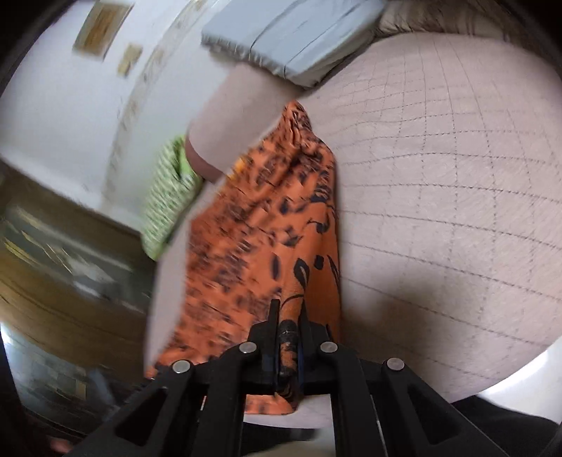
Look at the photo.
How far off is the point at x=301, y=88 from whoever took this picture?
Around 0.490 metres

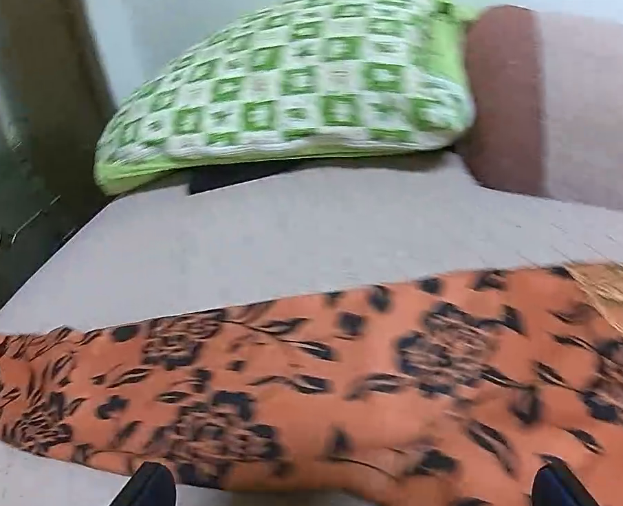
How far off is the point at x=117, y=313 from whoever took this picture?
Around 0.353 metres

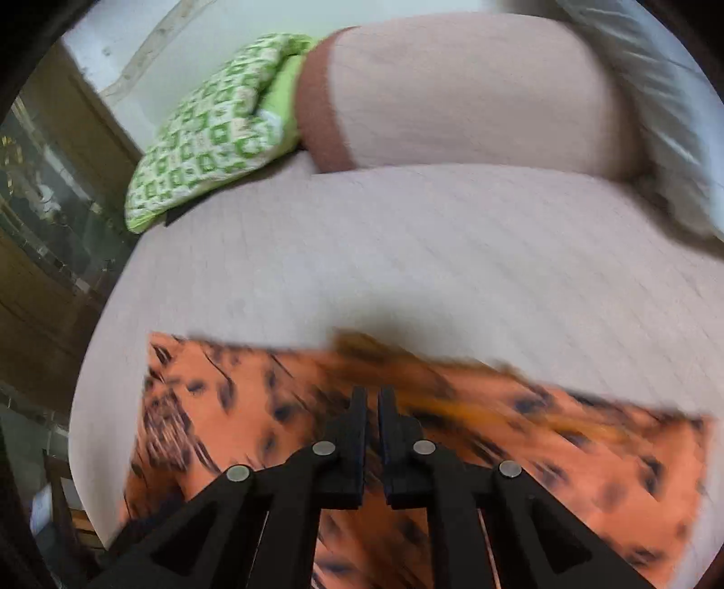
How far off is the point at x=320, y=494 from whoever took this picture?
Around 0.066 metres

